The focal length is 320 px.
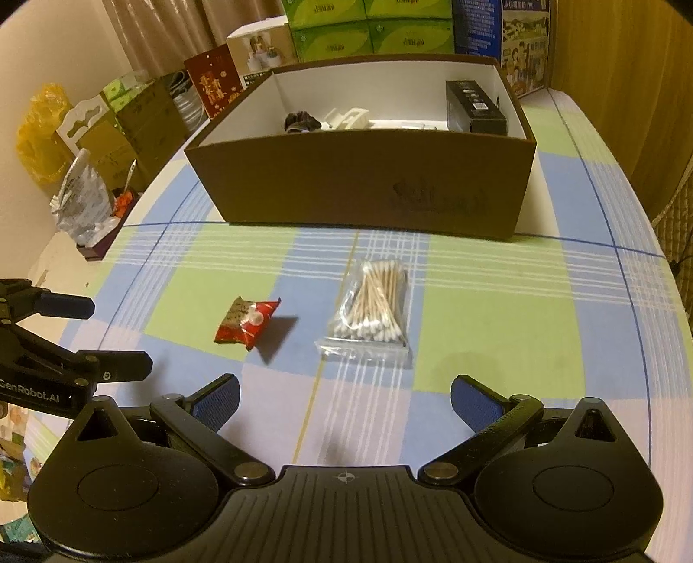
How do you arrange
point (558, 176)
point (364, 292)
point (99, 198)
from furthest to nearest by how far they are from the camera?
point (99, 198) > point (558, 176) > point (364, 292)

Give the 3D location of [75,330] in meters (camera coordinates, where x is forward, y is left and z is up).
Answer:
(0.334, 0.378, -0.047)

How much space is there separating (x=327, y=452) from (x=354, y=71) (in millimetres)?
463

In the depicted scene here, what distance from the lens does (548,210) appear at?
0.296 m

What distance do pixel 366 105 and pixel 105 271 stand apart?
466 mm

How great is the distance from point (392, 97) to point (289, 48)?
0.209 m

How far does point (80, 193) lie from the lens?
80.1 cm

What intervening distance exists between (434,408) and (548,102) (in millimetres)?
581

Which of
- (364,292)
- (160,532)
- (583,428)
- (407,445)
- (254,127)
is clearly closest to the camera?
(160,532)

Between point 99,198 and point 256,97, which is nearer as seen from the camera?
point 256,97

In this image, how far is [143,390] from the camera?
0.265 metres

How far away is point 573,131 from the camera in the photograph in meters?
0.369

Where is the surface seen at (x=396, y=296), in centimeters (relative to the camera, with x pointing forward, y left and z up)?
(26.1, -4.2, 0.0)

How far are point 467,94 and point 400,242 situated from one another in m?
0.213

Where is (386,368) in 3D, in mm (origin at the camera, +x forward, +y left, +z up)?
(241, -33, -55)

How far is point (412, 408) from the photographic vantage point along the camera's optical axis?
220 mm

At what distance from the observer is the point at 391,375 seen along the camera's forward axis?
238 mm

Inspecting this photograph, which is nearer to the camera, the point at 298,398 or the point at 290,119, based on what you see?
the point at 298,398

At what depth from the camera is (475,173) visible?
0.233 m

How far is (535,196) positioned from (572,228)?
0.194ft

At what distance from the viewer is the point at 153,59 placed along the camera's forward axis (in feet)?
3.907

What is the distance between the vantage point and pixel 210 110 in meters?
0.539

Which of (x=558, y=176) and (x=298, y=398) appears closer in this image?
(x=298, y=398)
